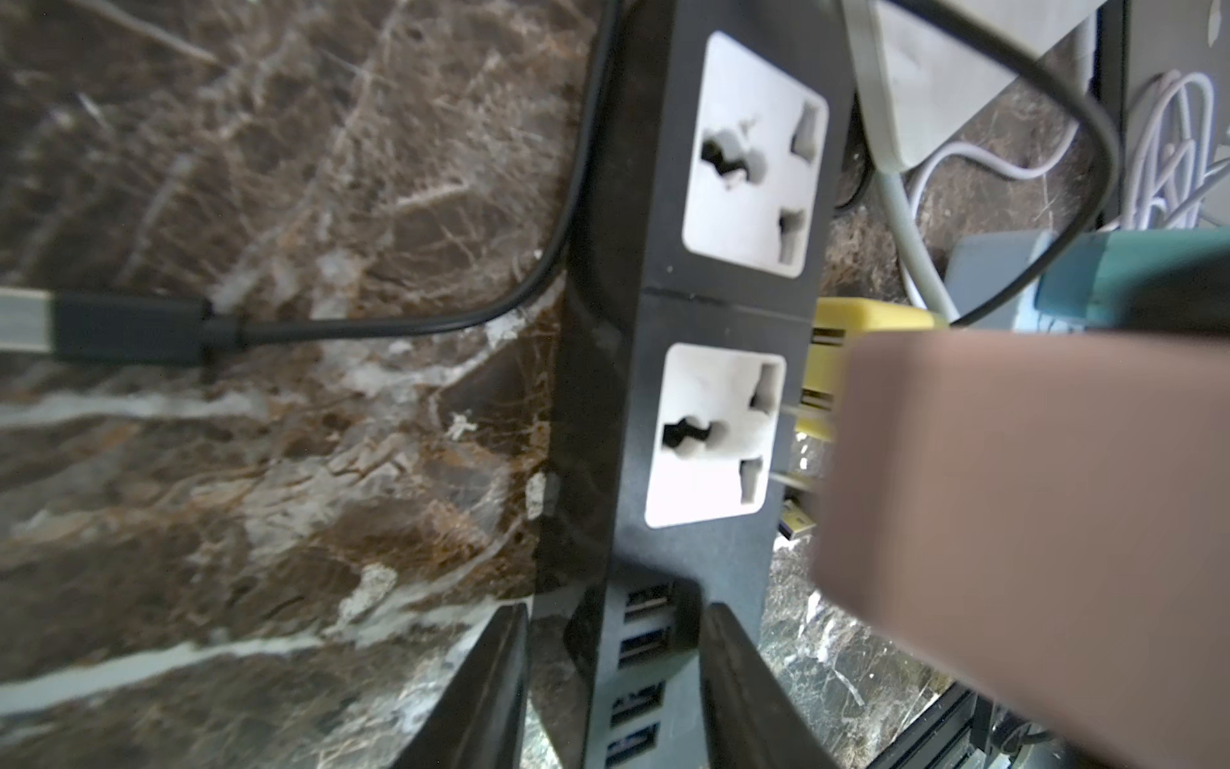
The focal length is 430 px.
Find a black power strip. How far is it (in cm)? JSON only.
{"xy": [630, 578], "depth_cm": 8.1}
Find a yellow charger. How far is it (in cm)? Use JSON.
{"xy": [847, 316], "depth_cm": 12.3}
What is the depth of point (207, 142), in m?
0.066
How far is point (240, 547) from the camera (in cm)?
7.6
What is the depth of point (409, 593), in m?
0.092
